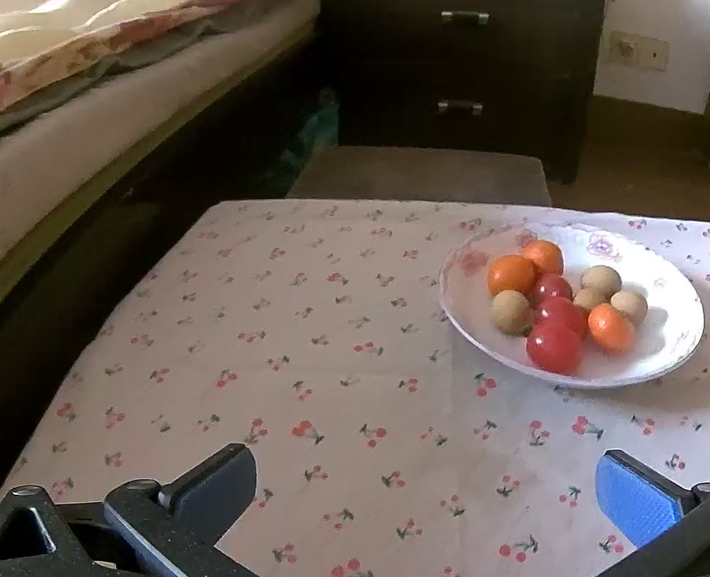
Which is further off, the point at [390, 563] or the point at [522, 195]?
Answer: The point at [522, 195]
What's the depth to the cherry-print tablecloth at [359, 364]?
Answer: 33.6cm
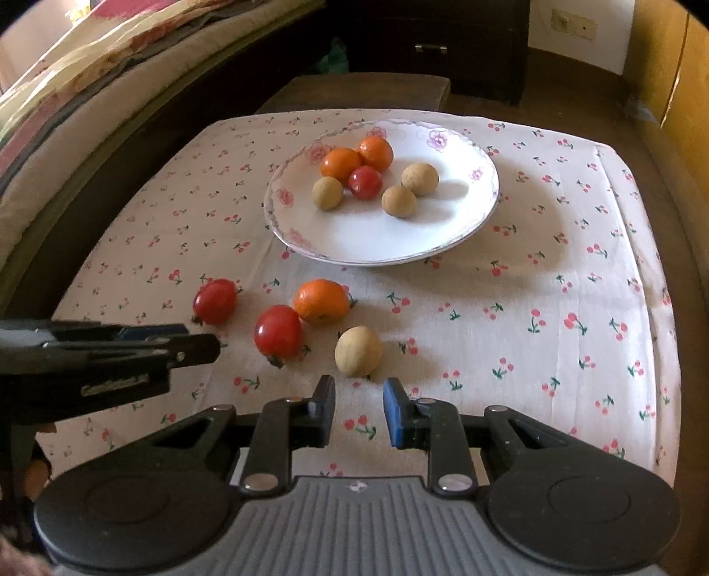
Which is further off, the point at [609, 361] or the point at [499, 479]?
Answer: The point at [609, 361]
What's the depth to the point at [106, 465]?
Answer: 5.0cm
